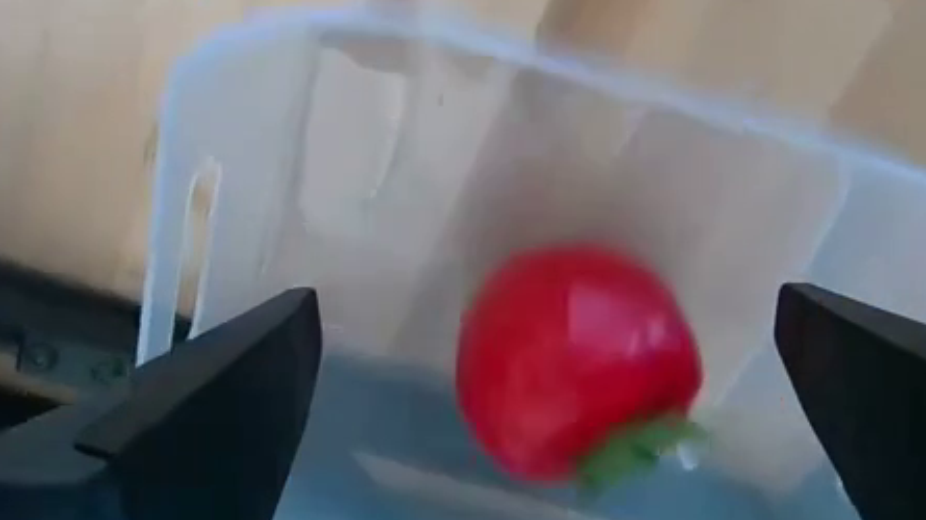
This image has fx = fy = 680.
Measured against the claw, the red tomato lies right.
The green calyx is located 7.5 centimeters from the end effector's fingertips.
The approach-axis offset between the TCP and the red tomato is 4.6 centimeters.
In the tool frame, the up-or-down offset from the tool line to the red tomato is 3.8 centimeters down.
